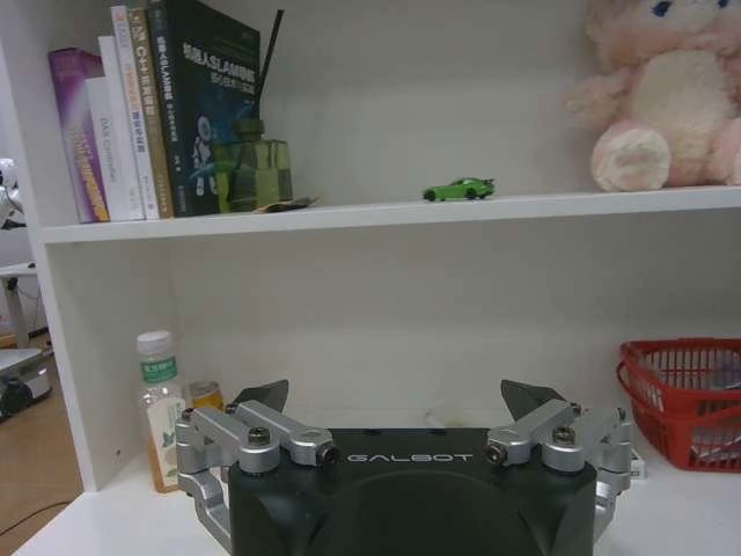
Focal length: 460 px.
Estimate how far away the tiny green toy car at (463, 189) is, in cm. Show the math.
Physical size ≈ 8.2 cm
Edges: (422, 191), (494, 188)
Size in the image = √((494 − 422)² + (191 − 188)²) = 72 px
Depth = focal length × physical size / size in the image = 460 × 8.2 / 72 = 52.4 cm
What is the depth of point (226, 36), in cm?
60.5
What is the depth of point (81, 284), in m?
0.58
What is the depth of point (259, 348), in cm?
78.2
